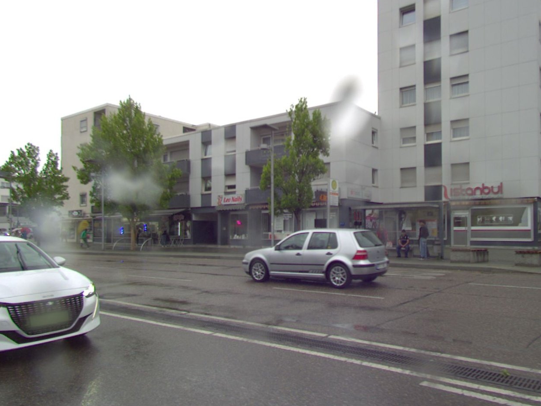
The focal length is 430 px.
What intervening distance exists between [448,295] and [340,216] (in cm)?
1836

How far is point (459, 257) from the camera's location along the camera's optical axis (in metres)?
15.9

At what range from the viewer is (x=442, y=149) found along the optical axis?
27964mm

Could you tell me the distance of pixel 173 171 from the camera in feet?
110

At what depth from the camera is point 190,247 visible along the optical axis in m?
35.3

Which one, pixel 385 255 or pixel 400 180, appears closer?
pixel 385 255

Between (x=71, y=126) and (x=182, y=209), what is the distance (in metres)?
24.6

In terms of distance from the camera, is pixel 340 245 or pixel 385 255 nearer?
pixel 385 255

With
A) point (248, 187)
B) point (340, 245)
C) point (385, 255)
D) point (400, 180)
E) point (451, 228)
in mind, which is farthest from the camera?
point (248, 187)

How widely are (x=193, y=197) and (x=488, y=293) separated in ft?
95.8

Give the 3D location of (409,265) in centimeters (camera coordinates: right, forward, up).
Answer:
(334, 1020, -147)

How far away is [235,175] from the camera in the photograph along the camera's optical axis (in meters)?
32.8

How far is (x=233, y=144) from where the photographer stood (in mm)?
33373

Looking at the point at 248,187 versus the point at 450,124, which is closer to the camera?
the point at 450,124

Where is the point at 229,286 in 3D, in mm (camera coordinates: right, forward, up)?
(-1029, 10904, -2038)

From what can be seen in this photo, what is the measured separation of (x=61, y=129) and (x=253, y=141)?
32.2m

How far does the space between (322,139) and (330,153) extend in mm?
4620

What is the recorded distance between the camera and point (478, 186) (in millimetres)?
26342

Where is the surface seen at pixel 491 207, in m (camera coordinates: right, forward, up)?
(13.61, 25.91, -0.24)

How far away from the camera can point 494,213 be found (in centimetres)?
3021

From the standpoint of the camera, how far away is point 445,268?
543 inches

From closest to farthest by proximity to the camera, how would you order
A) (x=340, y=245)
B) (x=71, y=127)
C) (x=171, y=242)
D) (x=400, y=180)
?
(x=340, y=245), (x=400, y=180), (x=171, y=242), (x=71, y=127)

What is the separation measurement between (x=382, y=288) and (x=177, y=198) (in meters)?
28.5
